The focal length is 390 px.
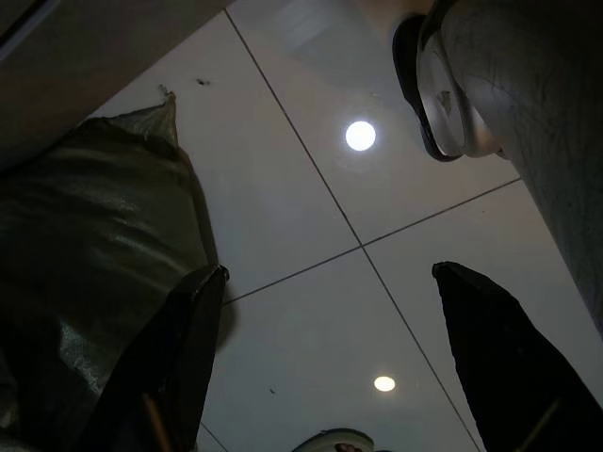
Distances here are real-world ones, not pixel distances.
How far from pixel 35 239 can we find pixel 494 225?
660 millimetres

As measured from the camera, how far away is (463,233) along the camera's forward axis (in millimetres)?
634

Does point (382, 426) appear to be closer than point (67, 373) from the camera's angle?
No

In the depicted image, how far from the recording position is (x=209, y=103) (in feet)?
1.93

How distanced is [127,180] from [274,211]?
0.23 m

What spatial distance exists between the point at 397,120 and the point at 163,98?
1.185 ft

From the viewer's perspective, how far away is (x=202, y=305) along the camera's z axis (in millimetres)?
85

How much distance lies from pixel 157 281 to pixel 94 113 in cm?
29.1

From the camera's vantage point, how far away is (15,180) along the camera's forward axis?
1.683 ft

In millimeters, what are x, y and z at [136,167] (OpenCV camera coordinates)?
(-246, -82, 562)

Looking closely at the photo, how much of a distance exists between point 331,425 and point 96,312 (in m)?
0.64

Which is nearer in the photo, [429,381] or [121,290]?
[121,290]

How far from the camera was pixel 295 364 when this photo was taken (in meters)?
0.82

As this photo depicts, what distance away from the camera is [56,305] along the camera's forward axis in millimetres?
430

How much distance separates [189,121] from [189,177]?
0.09 metres

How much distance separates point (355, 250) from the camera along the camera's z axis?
67.3cm

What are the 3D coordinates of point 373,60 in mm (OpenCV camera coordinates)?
(99, -227, 533)

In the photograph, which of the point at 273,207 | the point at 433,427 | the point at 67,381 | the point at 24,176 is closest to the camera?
the point at 67,381

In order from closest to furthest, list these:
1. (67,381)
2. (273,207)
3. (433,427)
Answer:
(67,381)
(273,207)
(433,427)

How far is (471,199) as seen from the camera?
609 millimetres

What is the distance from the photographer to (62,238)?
1.561 ft

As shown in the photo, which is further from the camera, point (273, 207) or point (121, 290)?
point (273, 207)

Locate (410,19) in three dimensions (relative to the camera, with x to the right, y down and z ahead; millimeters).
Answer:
(143, -270, 503)
